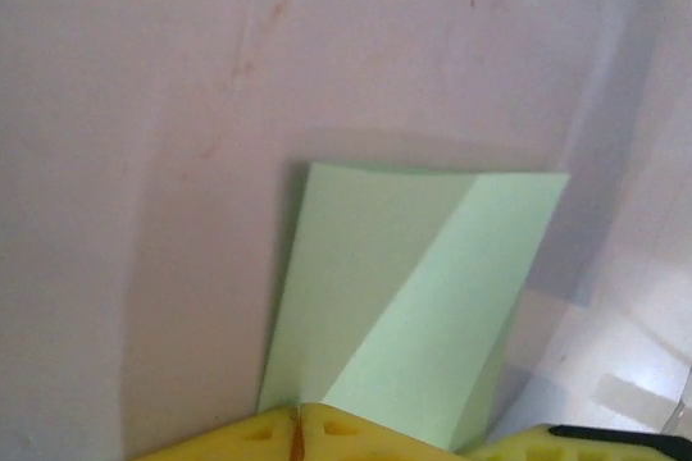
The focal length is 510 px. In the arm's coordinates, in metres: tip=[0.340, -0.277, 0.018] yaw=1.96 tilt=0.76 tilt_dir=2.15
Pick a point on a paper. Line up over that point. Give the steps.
Paper: pixel (410, 260)
Going straight down, the gripper lands at: (292, 427)
Offset right in the picture ≈ 0.032 m
Offset up in the picture ≈ 0.026 m
Picture right, in the arm's axes = (cos(yaw), sin(yaw)) = (cos(1.96), sin(1.96)) = (-0.379, 0.925)
Picture up, in the arm's axes = (-sin(yaw), cos(yaw)) = (-0.925, -0.379)
Move = offset right × picture right + offset up × picture up = 0.032 × (-0.379, 0.925) + 0.026 × (-0.925, -0.379) = (-0.036, 0.020) m
Goal = tip + move = (0.340, -0.277) + (-0.036, 0.020) = (0.304, -0.257) m
Distance to move = √((-0.036)² + 0.020²) = 0.041 m
Already lined up (within 0.02 m)? 0.041 ≥ 0.02, so no
